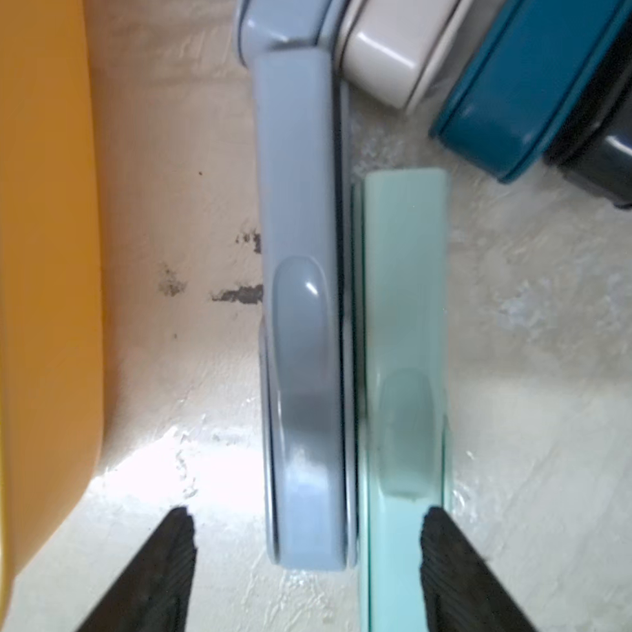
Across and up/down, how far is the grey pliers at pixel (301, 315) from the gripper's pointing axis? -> 0.1 inches to the left; 1.2 inches up
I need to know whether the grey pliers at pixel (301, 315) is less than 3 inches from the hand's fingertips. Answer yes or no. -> yes
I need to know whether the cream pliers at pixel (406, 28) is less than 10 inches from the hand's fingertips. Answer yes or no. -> yes
